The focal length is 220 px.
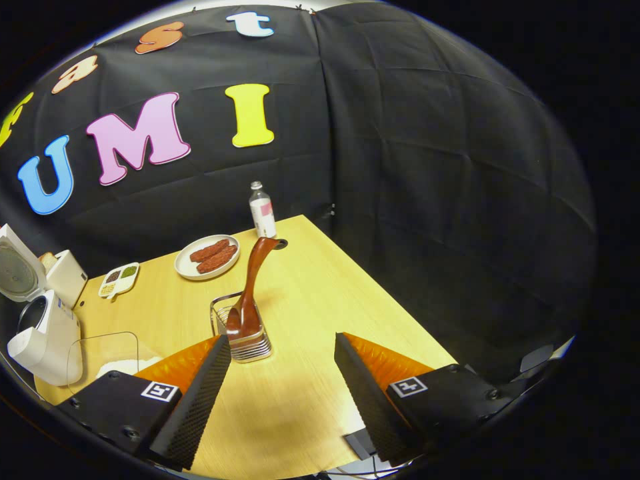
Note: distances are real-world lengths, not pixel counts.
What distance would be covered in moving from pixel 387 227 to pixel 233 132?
74.7 centimetres

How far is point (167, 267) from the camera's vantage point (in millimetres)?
537

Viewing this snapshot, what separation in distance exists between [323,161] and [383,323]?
0.821 m

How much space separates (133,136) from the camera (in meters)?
0.420

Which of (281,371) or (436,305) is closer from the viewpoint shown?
(281,371)

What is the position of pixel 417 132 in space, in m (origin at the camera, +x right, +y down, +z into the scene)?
(0.362, -0.418, 0.603)

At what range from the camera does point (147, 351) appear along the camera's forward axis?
259mm

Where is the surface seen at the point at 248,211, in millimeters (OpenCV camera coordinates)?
(-287, -136, 827)

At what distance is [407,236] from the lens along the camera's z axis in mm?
820

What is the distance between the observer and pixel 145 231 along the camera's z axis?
0.597 metres

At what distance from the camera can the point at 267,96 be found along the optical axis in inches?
25.27

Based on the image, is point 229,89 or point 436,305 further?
point 436,305

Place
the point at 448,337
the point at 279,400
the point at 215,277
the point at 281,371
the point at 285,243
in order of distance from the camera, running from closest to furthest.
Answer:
the point at 279,400, the point at 281,371, the point at 215,277, the point at 285,243, the point at 448,337

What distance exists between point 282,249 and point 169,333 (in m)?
0.389

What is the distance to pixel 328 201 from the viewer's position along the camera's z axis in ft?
3.483

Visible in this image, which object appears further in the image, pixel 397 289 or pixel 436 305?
pixel 397 289

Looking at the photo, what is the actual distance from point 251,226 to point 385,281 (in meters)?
0.683

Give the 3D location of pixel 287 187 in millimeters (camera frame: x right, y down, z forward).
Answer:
(-133, -256, 890)

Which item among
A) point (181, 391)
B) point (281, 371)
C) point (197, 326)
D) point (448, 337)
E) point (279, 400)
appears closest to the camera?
point (181, 391)

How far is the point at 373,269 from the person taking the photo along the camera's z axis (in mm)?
1031

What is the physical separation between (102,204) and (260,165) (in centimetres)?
64.4

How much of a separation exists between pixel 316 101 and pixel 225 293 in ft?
3.040

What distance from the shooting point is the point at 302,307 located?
0.410m
